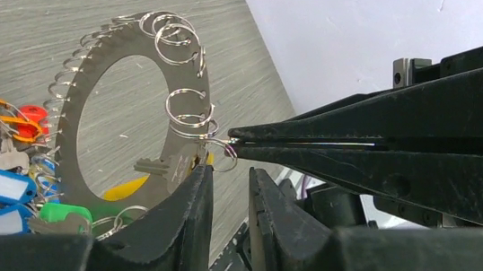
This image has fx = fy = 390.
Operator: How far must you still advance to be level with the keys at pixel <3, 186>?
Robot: About 55mm
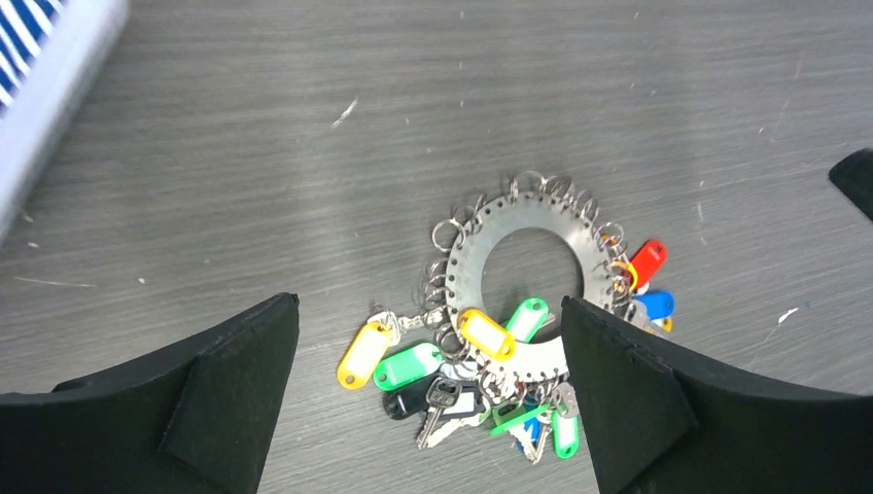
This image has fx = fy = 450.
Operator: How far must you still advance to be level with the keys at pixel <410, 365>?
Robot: About 52mm
